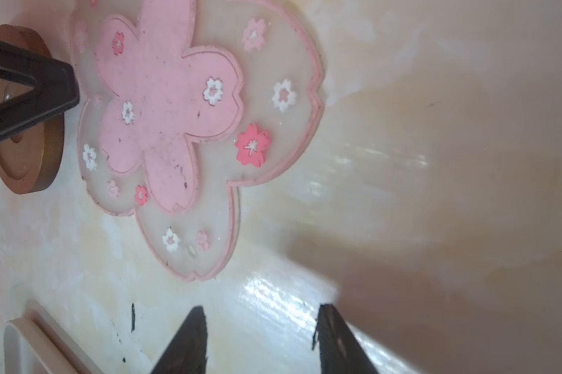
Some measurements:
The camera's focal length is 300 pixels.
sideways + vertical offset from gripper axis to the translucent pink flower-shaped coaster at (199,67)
You'd move 2.4cm to the left and 6.2cm up.

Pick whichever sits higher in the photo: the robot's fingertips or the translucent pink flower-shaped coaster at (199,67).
In the photo, the translucent pink flower-shaped coaster at (199,67) appears higher than the robot's fingertips.

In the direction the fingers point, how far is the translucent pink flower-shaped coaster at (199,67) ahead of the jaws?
Roughly 6.2cm ahead of the tips.

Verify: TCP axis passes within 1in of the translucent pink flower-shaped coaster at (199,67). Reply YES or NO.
NO

